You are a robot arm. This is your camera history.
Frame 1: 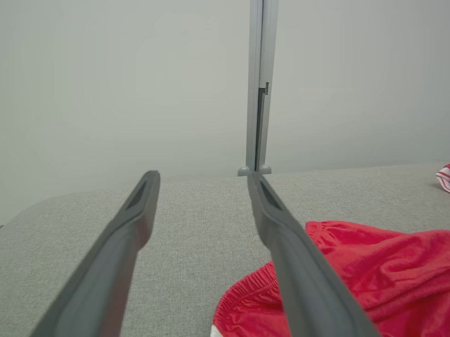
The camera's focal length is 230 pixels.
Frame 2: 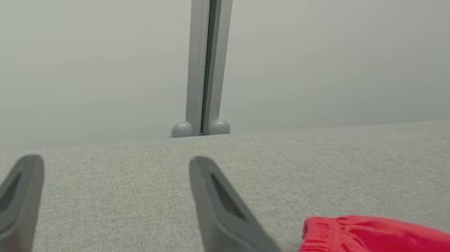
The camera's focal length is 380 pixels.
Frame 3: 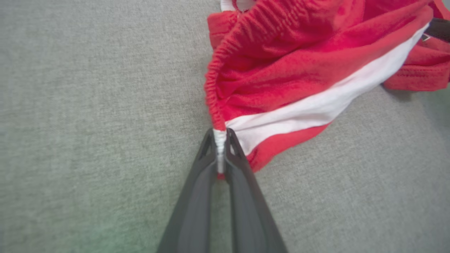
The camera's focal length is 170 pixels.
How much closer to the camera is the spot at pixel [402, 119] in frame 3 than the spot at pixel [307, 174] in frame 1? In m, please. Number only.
0.332
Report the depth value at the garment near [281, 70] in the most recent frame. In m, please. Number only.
0.096
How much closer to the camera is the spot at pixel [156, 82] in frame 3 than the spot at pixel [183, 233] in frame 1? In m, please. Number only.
0.205
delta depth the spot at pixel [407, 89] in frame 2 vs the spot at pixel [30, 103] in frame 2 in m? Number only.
0.208
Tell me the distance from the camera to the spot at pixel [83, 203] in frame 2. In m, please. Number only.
0.300
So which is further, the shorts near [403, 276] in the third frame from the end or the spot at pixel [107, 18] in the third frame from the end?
spot at pixel [107, 18] in the third frame from the end
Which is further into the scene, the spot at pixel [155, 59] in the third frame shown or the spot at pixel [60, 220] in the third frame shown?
spot at pixel [155, 59] in the third frame shown
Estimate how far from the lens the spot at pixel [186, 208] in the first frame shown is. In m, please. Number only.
0.373
